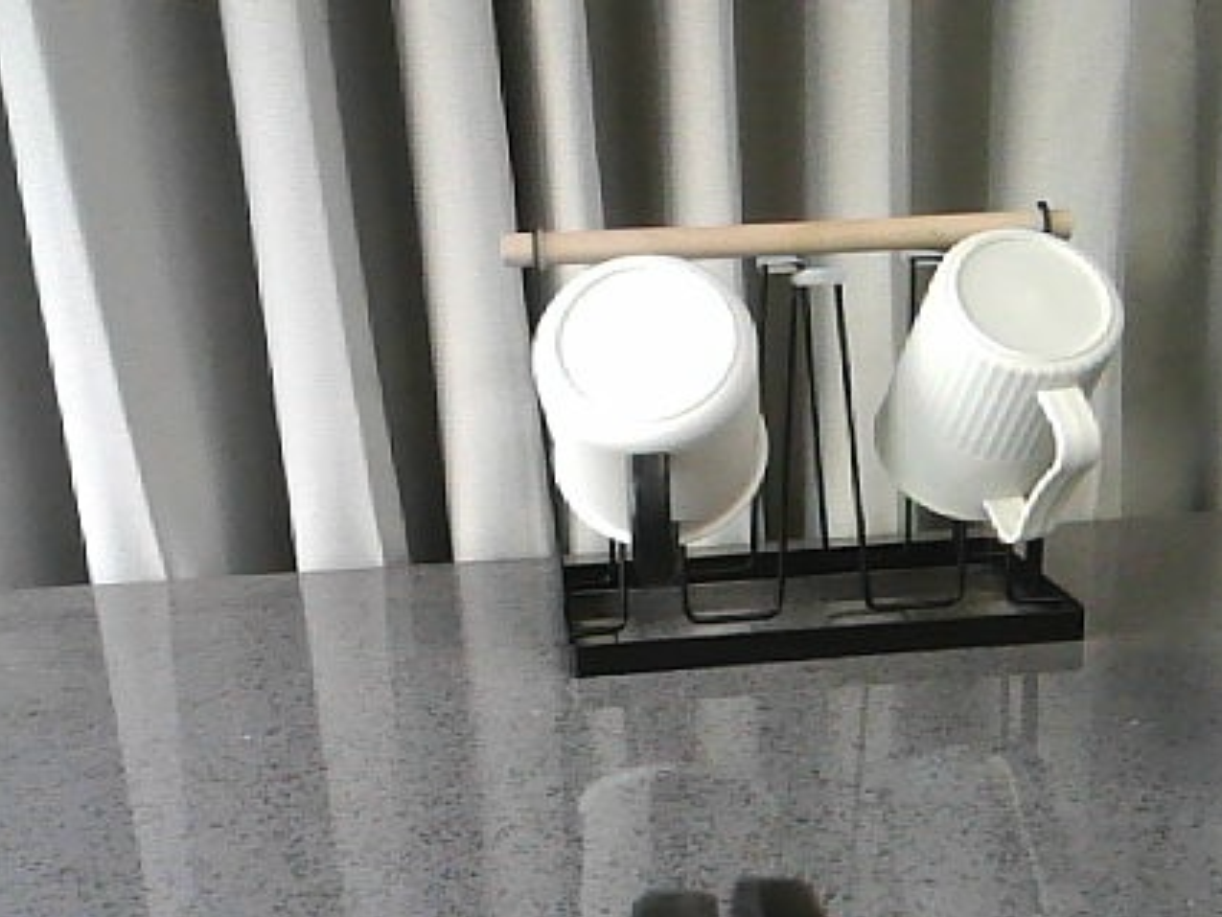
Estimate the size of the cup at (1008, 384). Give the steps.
Actual size ≈ 11.7 cm
Edges: (952, 515), (1069, 246)
Size in the image = √((1069 - 952)² + (515 - 246)²) = 293 px
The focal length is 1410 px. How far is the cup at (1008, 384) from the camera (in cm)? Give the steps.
Distance = focal length × actual size / size in the image = 1410 × 11.7 / 293 = 56.3 cm
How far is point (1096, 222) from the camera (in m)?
0.747
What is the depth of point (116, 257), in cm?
69.4
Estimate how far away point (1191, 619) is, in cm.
63.4
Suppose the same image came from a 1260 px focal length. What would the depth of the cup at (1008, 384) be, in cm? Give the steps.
Distance = focal length × actual size / size in the image = 1260 × 11.7 / 293 = 50.3 cm
